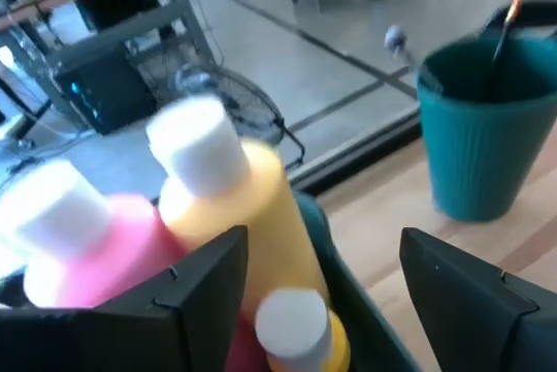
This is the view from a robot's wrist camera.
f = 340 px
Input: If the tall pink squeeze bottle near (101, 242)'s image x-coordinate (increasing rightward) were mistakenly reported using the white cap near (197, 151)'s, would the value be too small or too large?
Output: Too large
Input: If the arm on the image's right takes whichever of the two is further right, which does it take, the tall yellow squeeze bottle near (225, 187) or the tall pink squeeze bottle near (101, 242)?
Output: The tall yellow squeeze bottle
